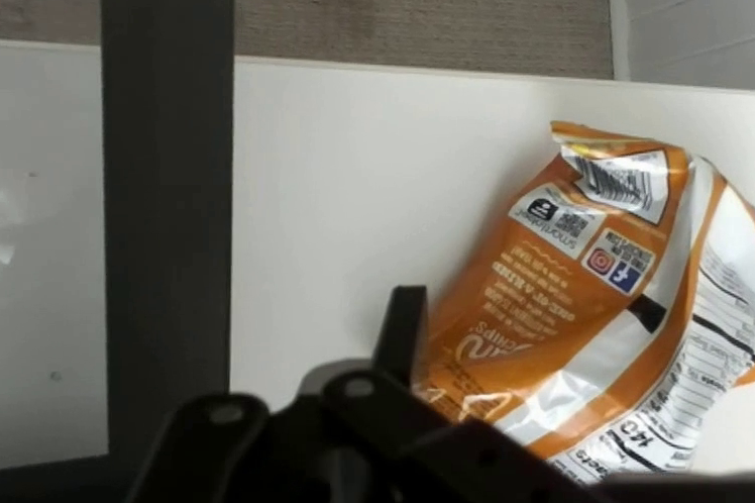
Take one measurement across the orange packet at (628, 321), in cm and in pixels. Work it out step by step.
True size: about 9.9 cm
Opposite edges: (487, 228), (731, 389)
Apparent size = sqrt((731 - 487)^2 + (389 - 228)^2) = 292 px
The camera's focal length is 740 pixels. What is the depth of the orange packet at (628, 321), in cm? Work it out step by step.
Depth = focal length * true size / apparent size = 740 * 9.9 / 292 = 25.1 cm
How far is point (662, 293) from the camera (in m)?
0.248
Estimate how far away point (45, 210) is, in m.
0.203
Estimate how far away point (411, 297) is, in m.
0.147
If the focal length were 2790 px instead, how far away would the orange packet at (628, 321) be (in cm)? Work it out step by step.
Depth = focal length * true size / apparent size = 2790 * 9.9 / 292 = 94.6 cm
